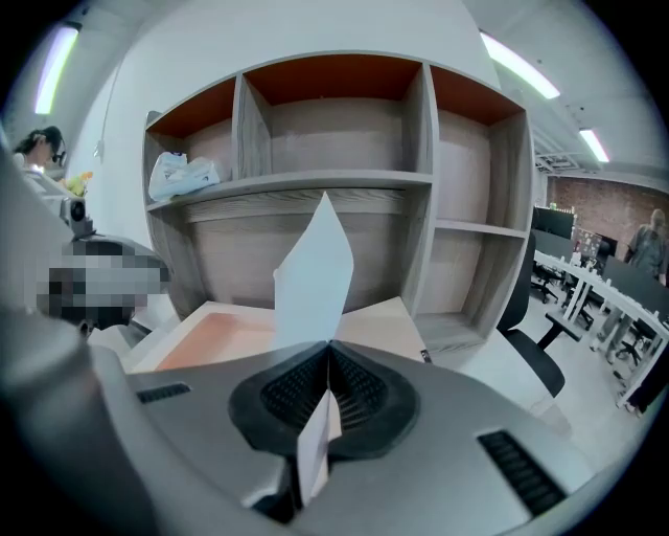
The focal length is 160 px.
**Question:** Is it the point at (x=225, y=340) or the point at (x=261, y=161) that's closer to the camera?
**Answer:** the point at (x=261, y=161)

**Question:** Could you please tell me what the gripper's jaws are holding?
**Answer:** A pale, thin, paper-like piece

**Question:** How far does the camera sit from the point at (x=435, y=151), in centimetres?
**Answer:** 17.3 cm

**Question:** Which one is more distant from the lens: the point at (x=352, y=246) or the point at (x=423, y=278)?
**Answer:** the point at (x=352, y=246)

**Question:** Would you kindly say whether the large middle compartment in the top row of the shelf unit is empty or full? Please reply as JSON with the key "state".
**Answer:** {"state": "empty"}

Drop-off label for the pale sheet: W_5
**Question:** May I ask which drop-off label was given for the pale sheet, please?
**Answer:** The drop-off label given for the pale sheet is W_5.

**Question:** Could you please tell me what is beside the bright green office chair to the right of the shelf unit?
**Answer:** The chair there is black, not green.

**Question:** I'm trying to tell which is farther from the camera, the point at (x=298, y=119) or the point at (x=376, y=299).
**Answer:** the point at (x=376, y=299)

